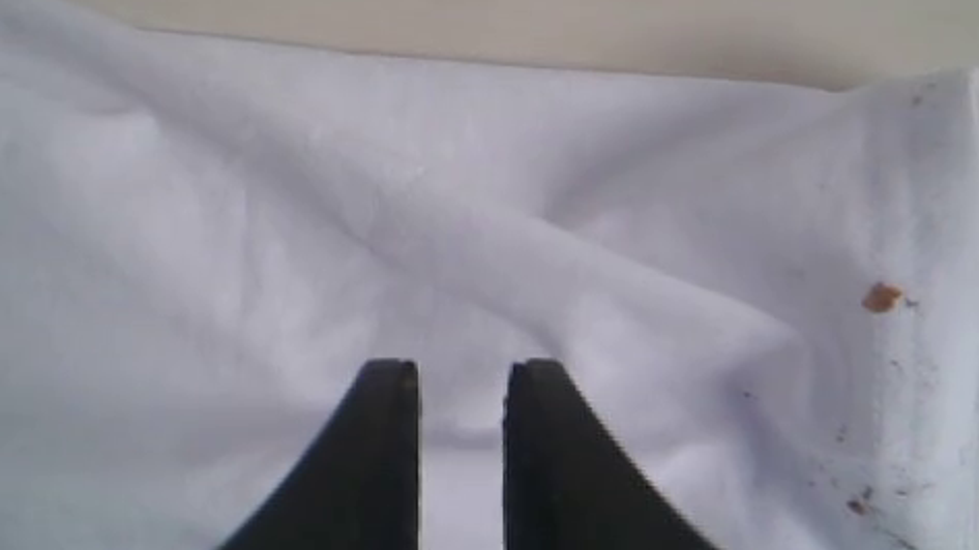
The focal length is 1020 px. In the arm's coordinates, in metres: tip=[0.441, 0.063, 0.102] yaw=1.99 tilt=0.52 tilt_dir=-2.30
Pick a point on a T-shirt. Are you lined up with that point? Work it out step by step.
T-shirt: pixel (218, 234)
Spot straight below the gripper: (571, 347)
Error right in the image ≈ -0.094 m
Error up in the image ≈ 0.027 m
Image right, in the arm's axes = (cos(yaw), sin(yaw)) = (cos(1.99), sin(1.99)) = (-0.407, 0.913)
Image up, in the arm's axes = (-sin(yaw), cos(yaw)) = (-0.913, -0.407)
Move = error right · image right + error up · image up = -0.094 · (-0.407, 0.913) + 0.027 · (-0.913, -0.407) = (0.014, -0.097) m
Goal = tip + move = (0.441, 0.063) + (0.014, -0.097) = (0.455, -0.034) m
Length of the move = √(0.014² + (-0.097)²) = 0.098 m
Lined up (within 0.02 m)? 0.098 ≥ 0.02, so no
